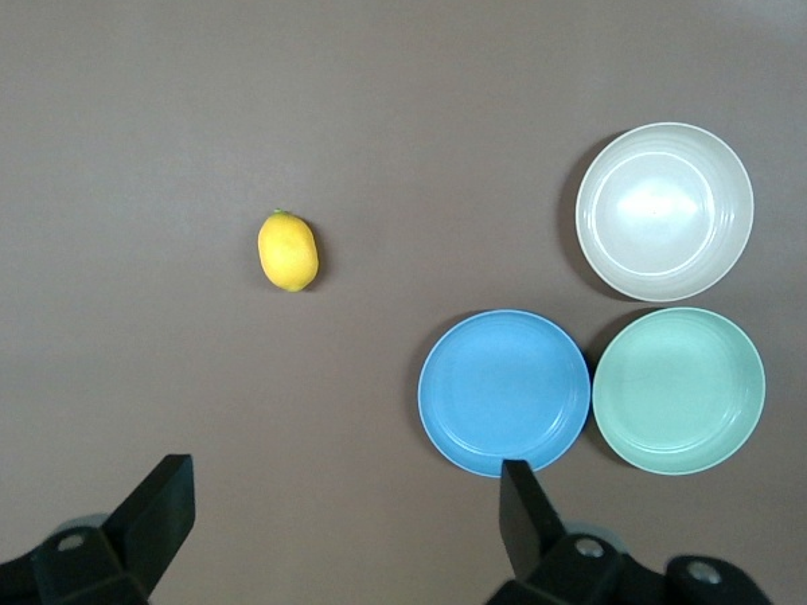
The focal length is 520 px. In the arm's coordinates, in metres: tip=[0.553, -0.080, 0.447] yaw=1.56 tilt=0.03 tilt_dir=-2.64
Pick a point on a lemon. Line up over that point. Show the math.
Lemon: pixel (285, 241)
Spot straight below the gripper: (378, 317)
Error right in the picture ≈ -0.094 m
Error up in the picture ≈ 0.089 m
Picture right, in the arm's axes = (cos(yaw), sin(yaw)) = (cos(1.56), sin(1.56)) = (0.011, 1.000)
Picture up, in the arm's axes = (-sin(yaw), cos(yaw)) = (-1.000, 0.011)
Move = error right × picture right + error up × picture up = -0.094 × (0.011, 1.000) + 0.089 × (-1.000, 0.011) = (-0.090, -0.093) m
New position = tip + move = (0.553, -0.080) + (-0.090, -0.093) = (0.463, -0.173) m
Length of the move = √((-0.090)² + (-0.093)²) = 0.129 m
Lined up before the move (within 0.02 m)? 0.129 ≥ 0.02, so no
